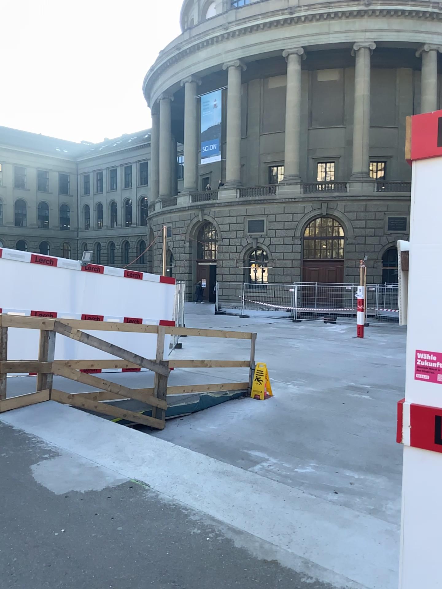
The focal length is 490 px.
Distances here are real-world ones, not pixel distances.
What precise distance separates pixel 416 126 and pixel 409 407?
953 mm

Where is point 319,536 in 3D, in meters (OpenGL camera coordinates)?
(0.58, -1.43, -2.81)

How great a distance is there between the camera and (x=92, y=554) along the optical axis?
104 inches

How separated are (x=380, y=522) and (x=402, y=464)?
149 cm

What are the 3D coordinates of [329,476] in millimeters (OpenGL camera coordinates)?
(797, -1376, -3564)

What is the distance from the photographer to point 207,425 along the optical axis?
185 inches

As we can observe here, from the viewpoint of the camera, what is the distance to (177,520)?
3.00m

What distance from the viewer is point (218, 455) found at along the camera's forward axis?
399cm

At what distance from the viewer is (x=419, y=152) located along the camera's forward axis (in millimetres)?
1623

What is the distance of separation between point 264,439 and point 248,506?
3.77ft

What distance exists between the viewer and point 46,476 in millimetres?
3613

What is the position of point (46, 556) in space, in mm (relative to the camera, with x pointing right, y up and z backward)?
(-939, -1451, -2633)

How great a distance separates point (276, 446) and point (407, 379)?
266 cm

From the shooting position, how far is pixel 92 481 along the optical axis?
3541mm

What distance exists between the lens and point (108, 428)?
464cm

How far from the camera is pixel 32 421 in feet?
15.6
